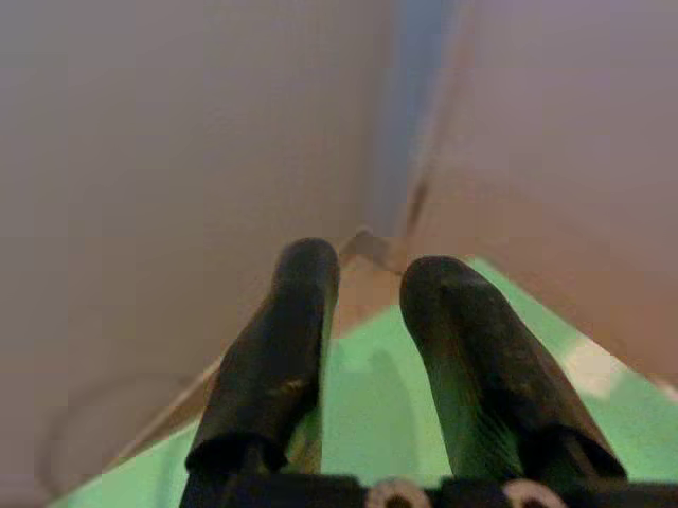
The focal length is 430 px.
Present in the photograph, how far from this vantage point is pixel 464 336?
0.068 meters

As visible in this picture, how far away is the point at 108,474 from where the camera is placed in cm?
19.1

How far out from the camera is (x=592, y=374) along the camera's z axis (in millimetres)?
247

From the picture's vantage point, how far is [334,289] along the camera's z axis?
0.292ft

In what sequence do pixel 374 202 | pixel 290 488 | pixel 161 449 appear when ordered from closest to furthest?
pixel 290 488 → pixel 161 449 → pixel 374 202

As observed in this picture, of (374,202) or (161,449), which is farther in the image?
(374,202)

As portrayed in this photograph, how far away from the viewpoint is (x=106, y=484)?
0.188m

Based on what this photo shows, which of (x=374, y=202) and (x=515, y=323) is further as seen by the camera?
(x=374, y=202)

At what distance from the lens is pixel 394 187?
0.850m

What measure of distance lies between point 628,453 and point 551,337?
70 millimetres

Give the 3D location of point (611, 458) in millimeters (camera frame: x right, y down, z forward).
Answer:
(41, 32, 65)

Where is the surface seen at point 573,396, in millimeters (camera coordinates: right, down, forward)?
(35, 22, 65)

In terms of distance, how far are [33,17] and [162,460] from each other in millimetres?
308

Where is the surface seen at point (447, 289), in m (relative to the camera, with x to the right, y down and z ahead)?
(0.020, 0.007, 0.079)

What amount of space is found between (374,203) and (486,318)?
817 mm

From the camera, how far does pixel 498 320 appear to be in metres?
0.067

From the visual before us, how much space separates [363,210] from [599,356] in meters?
0.667

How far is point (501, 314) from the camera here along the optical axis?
0.225ft

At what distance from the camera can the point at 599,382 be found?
0.799ft

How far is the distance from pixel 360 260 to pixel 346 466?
2.477 feet

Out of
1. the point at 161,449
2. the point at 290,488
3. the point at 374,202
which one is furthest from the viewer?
the point at 374,202

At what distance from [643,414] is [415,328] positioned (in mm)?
219

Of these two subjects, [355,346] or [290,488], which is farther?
[355,346]
